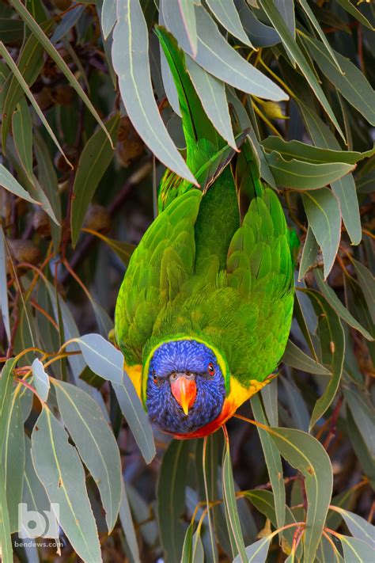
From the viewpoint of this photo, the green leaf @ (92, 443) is 579 millimetres away.
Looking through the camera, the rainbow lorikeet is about 622 millimetres away.
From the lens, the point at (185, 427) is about 627 millimetres away.
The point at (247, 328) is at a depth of 622 millimetres.
